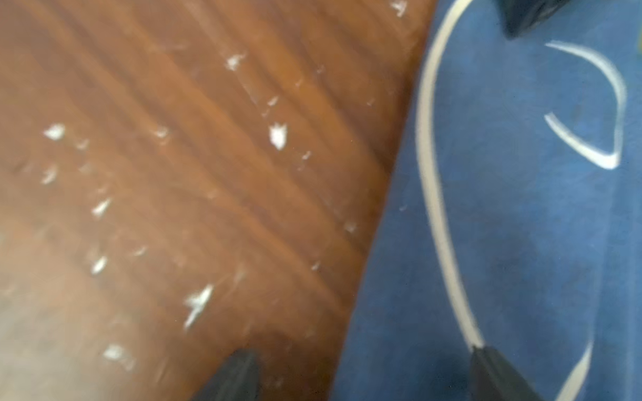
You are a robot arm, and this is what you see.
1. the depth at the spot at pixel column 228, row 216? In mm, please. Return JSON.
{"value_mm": 108}
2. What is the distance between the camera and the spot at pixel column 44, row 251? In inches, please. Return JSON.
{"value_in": 3.7}
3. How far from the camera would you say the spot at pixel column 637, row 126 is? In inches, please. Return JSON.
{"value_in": 5.8}
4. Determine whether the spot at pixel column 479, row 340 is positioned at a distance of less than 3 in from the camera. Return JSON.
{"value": false}
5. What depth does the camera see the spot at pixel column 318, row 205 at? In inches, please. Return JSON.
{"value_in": 4.6}
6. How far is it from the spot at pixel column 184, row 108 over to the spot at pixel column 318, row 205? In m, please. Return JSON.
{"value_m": 0.050}
